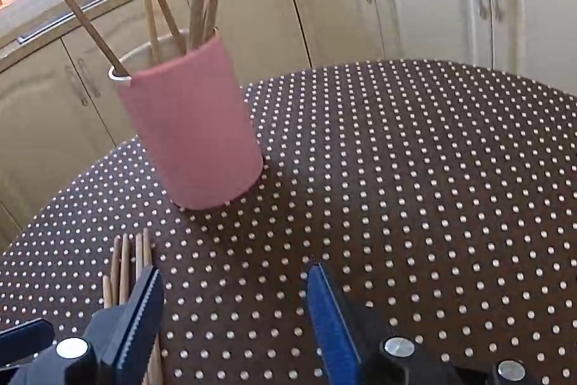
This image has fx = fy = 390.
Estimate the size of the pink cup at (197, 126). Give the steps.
True size: about 12.2 cm
Endpoints: (160, 49), (233, 199)
Size in pixels = sqrt((233 - 160)^2 + (199 - 49)^2) = 167 px
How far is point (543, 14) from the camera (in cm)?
66.3
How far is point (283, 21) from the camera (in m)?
1.438
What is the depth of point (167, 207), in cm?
30.2
